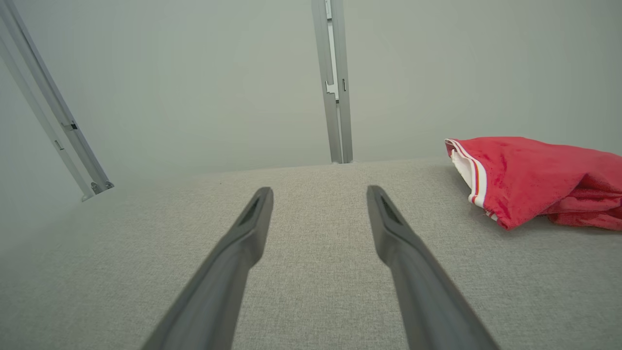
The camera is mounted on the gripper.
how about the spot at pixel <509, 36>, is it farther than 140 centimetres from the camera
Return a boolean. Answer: False
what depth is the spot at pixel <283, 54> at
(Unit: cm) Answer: Looks like 69.6 centimetres.
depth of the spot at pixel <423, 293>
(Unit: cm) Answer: Around 6.3 centimetres.
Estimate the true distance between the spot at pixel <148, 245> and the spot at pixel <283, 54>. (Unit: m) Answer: The distance is about 0.592 metres.
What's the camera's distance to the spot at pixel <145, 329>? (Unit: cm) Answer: The camera is 23.2 centimetres from the spot at pixel <145, 329>.
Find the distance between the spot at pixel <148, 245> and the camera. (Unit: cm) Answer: The spot at pixel <148, 245> sits about 34.1 centimetres away.
